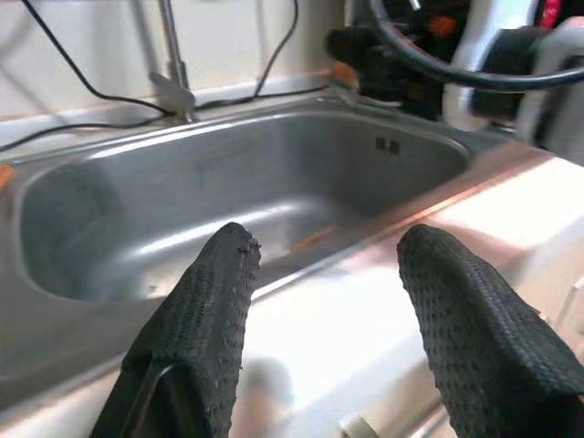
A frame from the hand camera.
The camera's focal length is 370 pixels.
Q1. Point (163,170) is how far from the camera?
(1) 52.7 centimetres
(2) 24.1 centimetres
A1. (1)

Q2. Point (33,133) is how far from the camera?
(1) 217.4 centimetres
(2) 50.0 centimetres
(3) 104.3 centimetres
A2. (2)

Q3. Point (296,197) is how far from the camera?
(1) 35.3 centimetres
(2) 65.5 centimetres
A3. (2)

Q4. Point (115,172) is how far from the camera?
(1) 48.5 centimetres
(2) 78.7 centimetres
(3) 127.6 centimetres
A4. (1)

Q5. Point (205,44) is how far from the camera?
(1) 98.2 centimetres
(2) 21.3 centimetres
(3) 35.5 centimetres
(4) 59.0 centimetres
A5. (4)

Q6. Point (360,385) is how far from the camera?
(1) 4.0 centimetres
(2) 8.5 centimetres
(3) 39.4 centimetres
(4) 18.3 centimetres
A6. (4)

